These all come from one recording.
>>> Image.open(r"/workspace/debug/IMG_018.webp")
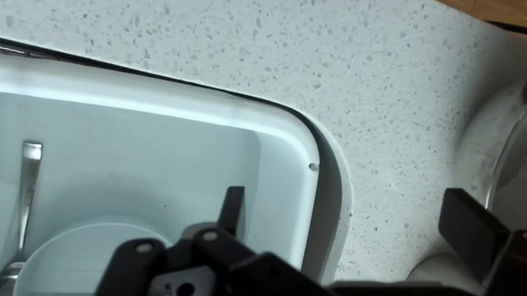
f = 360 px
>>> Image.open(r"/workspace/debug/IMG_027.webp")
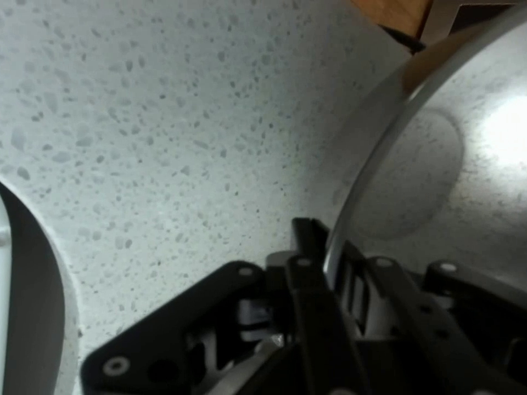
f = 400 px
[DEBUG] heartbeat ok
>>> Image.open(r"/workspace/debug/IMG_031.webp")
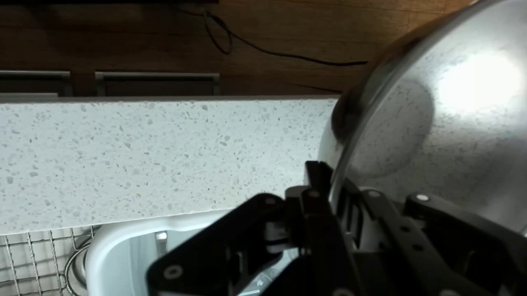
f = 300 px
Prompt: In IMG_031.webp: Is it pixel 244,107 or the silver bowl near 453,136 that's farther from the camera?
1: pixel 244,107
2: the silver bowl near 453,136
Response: 1: pixel 244,107

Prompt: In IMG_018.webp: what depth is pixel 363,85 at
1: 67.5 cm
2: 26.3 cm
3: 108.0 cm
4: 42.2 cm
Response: 2: 26.3 cm

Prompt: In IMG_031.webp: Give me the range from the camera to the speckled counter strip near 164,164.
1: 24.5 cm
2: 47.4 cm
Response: 1: 24.5 cm

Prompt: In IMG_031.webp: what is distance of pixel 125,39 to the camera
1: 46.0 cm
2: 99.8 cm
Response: 2: 99.8 cm

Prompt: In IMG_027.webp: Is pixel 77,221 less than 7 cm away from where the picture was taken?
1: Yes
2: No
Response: 2: No

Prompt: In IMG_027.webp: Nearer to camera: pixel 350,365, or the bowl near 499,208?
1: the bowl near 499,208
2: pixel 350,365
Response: 2: pixel 350,365

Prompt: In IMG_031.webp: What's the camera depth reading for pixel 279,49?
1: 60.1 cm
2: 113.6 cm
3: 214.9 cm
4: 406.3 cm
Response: 2: 113.6 cm

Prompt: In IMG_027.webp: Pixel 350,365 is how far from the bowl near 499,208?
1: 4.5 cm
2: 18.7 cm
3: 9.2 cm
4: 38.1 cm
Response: 2: 18.7 cm

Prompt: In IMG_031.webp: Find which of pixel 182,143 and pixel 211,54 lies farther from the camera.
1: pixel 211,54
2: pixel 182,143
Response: 1: pixel 211,54

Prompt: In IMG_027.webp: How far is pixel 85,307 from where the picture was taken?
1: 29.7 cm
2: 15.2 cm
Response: 2: 15.2 cm

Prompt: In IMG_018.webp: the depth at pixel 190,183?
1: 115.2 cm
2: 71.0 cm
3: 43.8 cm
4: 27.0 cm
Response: 3: 43.8 cm

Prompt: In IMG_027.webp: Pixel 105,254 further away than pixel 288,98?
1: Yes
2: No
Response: 2: No

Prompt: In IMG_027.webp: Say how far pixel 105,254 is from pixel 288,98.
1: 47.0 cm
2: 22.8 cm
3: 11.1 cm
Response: 3: 11.1 cm

